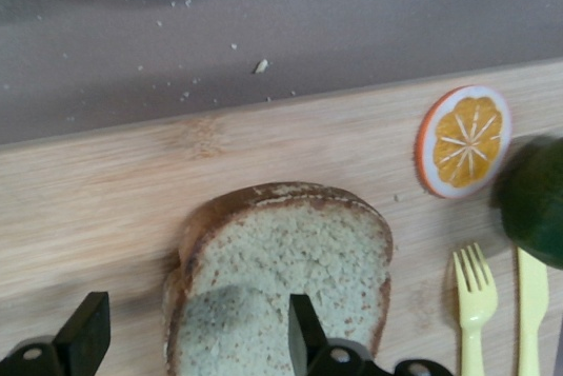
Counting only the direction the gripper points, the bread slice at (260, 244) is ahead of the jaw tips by 0.01 m.
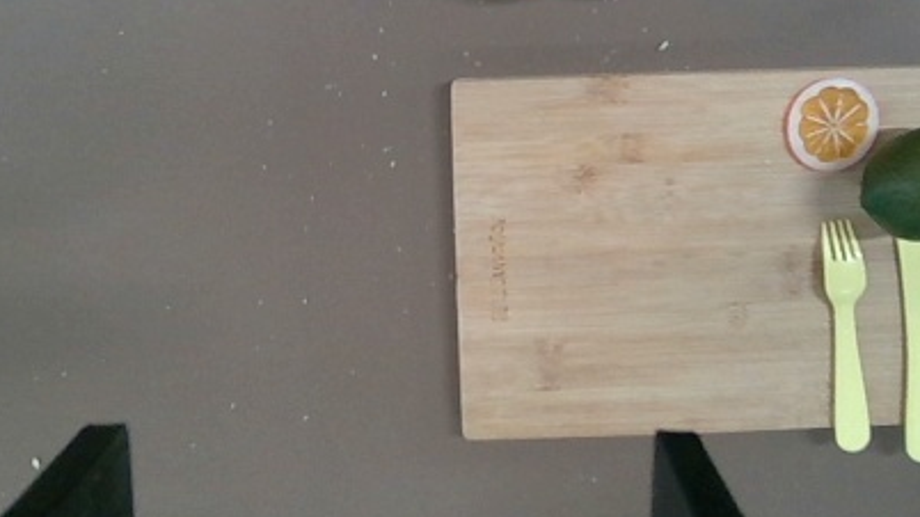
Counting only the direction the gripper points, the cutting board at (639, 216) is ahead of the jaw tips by 0.39 m.
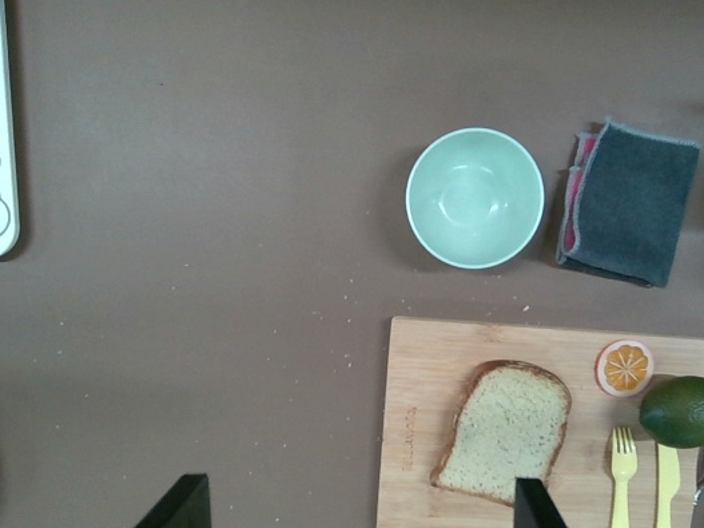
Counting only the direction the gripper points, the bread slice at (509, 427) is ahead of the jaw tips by 0.33 m.
